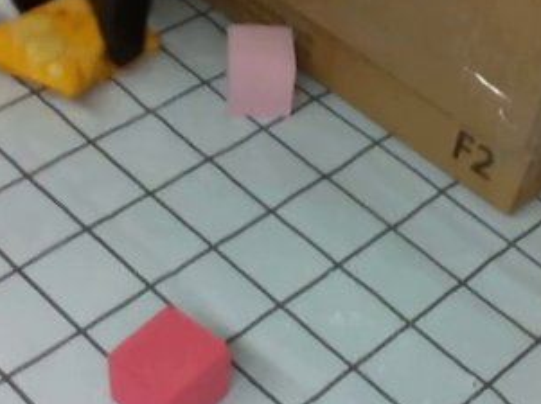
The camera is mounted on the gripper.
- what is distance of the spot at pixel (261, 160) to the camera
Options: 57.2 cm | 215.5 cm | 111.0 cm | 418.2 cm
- 57.2 cm
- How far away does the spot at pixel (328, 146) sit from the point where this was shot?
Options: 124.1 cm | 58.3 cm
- 58.3 cm
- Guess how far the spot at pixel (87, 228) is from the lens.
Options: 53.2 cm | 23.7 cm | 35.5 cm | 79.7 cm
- 53.2 cm
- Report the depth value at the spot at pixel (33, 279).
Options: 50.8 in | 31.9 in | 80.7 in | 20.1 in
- 20.1 in
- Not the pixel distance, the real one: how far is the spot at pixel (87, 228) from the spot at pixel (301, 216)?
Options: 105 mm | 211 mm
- 105 mm
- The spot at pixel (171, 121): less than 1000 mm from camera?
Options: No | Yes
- Yes
